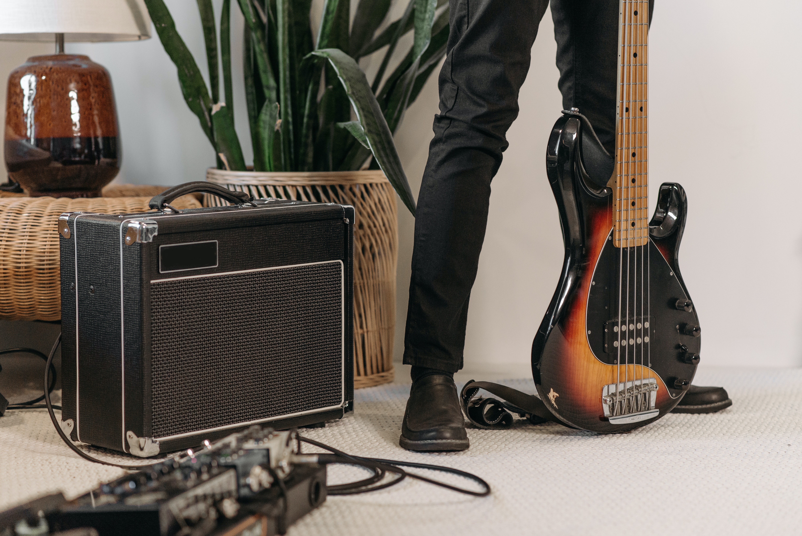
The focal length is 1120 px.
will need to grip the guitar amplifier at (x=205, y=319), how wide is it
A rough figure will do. 0.4 m
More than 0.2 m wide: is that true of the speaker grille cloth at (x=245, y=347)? yes
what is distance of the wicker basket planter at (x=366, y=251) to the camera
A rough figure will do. 2.1 m
